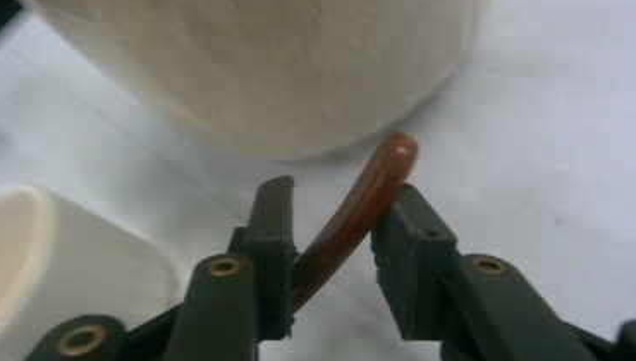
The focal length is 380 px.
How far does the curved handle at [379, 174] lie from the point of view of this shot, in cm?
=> 8.9 cm.
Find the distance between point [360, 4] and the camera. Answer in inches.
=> 3.9 in.
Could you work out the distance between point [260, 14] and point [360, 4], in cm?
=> 2.7 cm.
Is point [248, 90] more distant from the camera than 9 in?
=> No.
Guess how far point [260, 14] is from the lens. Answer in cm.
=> 9.2 cm.
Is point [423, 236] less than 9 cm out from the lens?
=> Yes.
